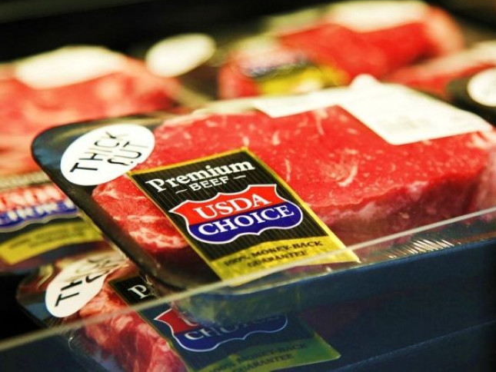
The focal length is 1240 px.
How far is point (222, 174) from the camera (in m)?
0.53
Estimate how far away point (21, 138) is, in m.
0.67
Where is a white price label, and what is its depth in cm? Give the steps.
Location: (409, 115)
Edges: (340, 103), (491, 127)
Size in pixels = sqrt((491 - 340)^2 + (127 - 103)^2) = 153 px
True size: about 7.2 cm
Depth = focal length * true size / size in pixels = 1240 * 7.2 / 153 = 58.4 cm
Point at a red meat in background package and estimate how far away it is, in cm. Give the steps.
Location: (343, 45)
Edges: (218, 78), (451, 20)
Size in pixels = sqrt((451 - 218)^2 + (78 - 20)^2) = 240 px
True size: about 15.7 cm
Depth = focal length * true size / size in pixels = 1240 * 15.7 / 240 = 81.1 cm
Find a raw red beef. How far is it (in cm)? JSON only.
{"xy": [336, 174], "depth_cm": 54.5}
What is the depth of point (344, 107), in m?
0.59
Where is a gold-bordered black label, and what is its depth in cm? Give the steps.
Location: (238, 213)
Edges: (128, 173), (354, 260)
Size in pixels = sqrt((354 - 128)^2 + (260 - 173)^2) = 242 px
True size: about 10.0 cm
Depth = focal length * true size / size in pixels = 1240 * 10.0 / 242 = 51.2 cm
